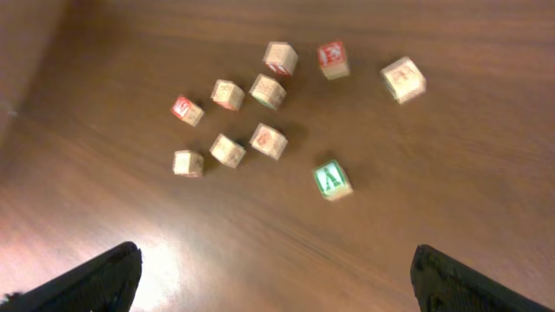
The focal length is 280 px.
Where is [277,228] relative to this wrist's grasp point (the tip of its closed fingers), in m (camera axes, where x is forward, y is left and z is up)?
(0.264, -0.004, -0.059)

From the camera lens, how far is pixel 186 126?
0.472 meters

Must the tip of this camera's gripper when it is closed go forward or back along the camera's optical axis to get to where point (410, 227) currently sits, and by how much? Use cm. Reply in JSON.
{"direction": "forward", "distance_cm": 20.1}

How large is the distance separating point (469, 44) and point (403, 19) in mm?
85

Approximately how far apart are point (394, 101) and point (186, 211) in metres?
0.327

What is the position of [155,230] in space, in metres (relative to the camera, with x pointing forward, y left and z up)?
(0.443, 0.189, -0.120)

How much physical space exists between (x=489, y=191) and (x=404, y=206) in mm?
79

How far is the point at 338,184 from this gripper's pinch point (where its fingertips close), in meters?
0.226

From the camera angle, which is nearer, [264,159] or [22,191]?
[264,159]

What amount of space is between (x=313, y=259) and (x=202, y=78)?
34.5 cm

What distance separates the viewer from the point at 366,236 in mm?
312

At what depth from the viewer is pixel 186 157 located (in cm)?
41.5

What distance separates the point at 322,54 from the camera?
36.1cm

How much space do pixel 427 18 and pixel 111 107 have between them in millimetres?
580

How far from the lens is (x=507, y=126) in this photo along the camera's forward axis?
282 millimetres

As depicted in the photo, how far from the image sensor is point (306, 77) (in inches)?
15.63

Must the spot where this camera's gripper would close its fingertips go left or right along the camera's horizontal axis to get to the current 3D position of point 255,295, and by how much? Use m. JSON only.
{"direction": "left", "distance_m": 0.024}

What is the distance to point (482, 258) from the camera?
264 mm

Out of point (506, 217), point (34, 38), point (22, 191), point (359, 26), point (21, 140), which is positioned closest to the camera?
point (506, 217)

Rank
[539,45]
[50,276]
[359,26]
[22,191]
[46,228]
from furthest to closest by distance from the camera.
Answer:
[22,191]
[46,228]
[50,276]
[359,26]
[539,45]

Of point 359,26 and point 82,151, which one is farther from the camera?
point 82,151

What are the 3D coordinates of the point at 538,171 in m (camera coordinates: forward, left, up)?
(0.263, -0.248, -0.015)

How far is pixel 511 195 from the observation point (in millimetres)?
267

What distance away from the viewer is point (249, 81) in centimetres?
44.0

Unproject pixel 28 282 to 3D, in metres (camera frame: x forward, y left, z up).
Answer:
(0.548, 0.484, -0.250)

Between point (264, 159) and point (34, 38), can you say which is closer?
point (264, 159)

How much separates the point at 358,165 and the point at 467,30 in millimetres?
198
